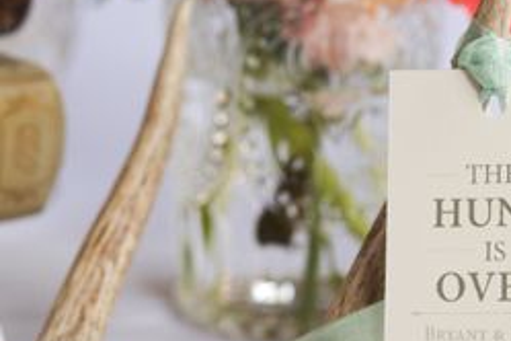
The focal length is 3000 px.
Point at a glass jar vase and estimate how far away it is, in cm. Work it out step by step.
Pixel: (278, 167)
Edges: (241, 335), (278, 11)
Apparent size = √((278 - 241)² + (335 - 11)²) = 326 px
Actual size ≈ 9.8 cm
Depth = focal length · actual size / apparent size = 3000 · 9.8 / 326 = 90.2 cm
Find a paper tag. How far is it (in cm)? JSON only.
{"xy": [491, 253], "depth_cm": 73.8}
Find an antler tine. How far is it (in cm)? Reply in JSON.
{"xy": [109, 239], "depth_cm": 80.2}
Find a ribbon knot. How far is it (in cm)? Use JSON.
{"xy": [493, 62], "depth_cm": 73.7}
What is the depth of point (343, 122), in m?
0.895
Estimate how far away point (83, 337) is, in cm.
79.0
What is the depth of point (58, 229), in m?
0.993
